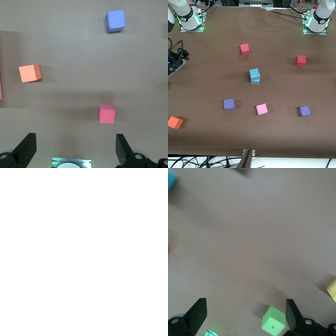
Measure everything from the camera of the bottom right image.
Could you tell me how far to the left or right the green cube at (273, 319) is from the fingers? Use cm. Right 7.0 centimeters.
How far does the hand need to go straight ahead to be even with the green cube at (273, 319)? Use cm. Around 26.0 centimeters.
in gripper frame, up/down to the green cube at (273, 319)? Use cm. Down 19.2 centimeters.
